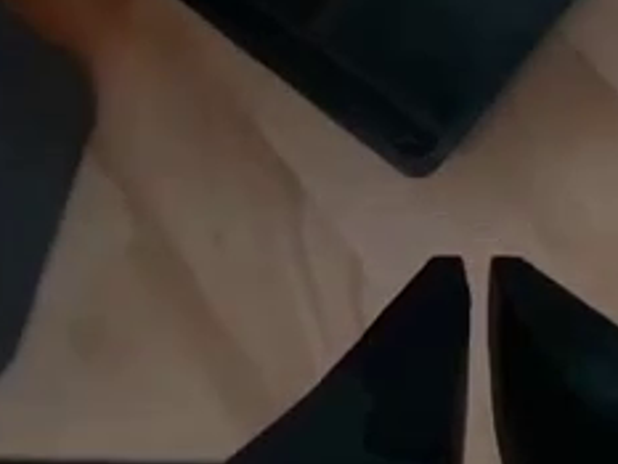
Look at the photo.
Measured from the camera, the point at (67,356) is twenty-nine centimetres away.
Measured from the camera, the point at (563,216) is twenty-five centimetres away.
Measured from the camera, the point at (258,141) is twenty-eight centimetres away.
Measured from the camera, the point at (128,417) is twenty-eight centimetres away.
